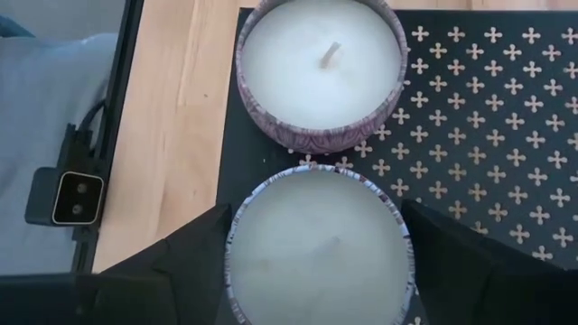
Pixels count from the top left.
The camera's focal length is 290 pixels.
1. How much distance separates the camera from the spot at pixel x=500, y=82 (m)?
Approx. 0.128 meters
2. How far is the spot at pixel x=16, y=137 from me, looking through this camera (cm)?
Approx. 46.4 centimeters
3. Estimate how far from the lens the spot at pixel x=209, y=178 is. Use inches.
Approx. 10.5 inches
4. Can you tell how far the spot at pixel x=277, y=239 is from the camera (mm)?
Approx. 92 millimeters
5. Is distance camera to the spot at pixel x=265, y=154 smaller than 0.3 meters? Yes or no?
Yes
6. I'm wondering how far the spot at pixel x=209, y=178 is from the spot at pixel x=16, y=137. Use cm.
Approx. 41.7 centimeters
